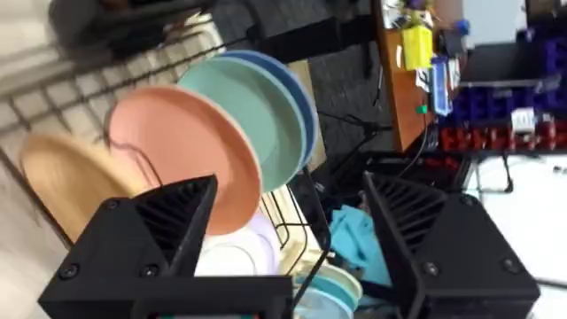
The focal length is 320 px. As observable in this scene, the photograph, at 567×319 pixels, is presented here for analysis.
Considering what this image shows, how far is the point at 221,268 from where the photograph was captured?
1.353 ft

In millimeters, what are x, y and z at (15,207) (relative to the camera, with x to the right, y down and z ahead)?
(-253, 49, 302)

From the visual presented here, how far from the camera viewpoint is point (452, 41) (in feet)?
8.339

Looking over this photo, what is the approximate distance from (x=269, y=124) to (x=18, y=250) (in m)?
0.279

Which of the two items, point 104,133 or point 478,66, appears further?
point 478,66

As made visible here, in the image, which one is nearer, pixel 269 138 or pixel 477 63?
pixel 269 138

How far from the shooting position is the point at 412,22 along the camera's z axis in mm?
1564

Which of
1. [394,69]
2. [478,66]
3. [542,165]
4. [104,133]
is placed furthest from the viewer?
[478,66]

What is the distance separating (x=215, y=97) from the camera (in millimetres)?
394

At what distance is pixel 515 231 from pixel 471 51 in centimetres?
197.1

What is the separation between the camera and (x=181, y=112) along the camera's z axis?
327 mm

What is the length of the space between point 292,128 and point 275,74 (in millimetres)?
64

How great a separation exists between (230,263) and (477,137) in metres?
4.609

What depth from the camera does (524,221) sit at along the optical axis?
1906 mm

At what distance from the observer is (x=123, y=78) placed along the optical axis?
0.378 metres

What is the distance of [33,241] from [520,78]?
114.46 inches

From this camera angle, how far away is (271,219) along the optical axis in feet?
1.857

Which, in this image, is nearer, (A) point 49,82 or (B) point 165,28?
(A) point 49,82

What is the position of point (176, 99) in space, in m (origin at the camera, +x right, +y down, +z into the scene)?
(-0.108, -0.054, 0.316)

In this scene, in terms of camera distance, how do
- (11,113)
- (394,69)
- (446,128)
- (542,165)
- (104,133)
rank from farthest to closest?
(446,128)
(542,165)
(394,69)
(104,133)
(11,113)

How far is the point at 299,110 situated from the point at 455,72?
2612 mm

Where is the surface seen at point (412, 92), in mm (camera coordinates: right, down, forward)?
(641, -320, 1661)

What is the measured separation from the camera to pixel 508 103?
3.893m
